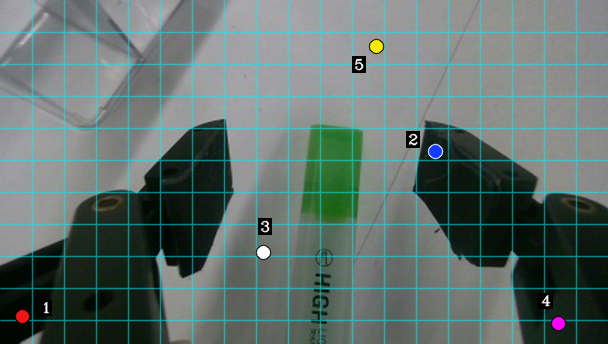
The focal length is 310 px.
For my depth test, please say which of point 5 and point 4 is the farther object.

point 5

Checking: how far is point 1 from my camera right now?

62 millimeters

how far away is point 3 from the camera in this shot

138 millimeters

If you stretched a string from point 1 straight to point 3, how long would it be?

85 millimeters

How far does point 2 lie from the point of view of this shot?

99 millimeters

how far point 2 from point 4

55 millimeters

